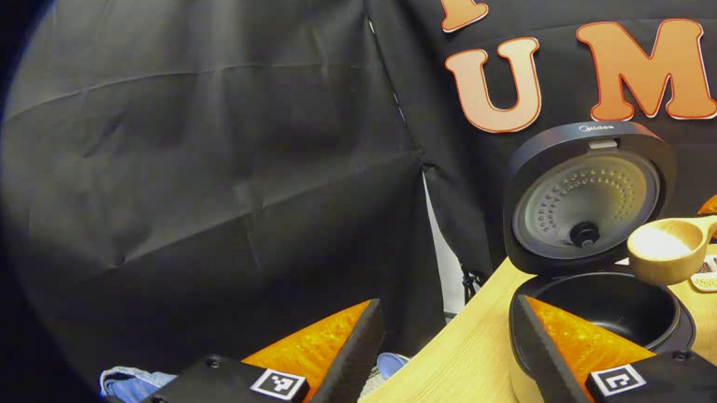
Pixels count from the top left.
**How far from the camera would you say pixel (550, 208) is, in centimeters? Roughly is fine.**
It's roughly 32cm from the lens.

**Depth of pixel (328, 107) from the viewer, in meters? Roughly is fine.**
About 0.83m from the camera.

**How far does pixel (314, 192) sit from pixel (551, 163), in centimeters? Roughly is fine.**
They're about 59cm apart.

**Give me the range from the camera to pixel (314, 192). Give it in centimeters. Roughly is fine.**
Close to 76cm.

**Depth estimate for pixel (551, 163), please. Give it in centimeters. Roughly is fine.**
Estimated at 25cm.

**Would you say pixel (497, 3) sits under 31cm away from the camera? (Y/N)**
N

